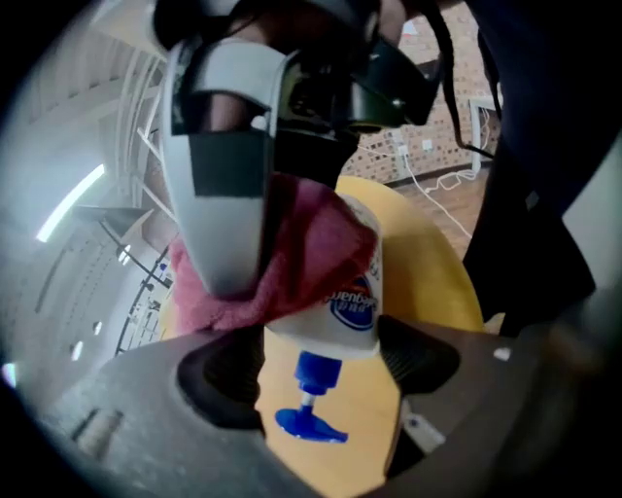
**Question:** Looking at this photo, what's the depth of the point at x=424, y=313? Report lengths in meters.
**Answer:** 0.107 m.

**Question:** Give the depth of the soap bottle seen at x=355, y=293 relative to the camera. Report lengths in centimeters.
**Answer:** 8.4 cm.

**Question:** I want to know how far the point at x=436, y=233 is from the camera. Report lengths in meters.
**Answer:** 0.142 m.

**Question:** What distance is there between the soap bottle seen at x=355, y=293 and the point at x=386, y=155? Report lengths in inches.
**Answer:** 59.3 in.

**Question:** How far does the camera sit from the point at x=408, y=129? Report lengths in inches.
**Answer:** 36.2 in.

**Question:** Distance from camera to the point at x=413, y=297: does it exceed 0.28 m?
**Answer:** No.

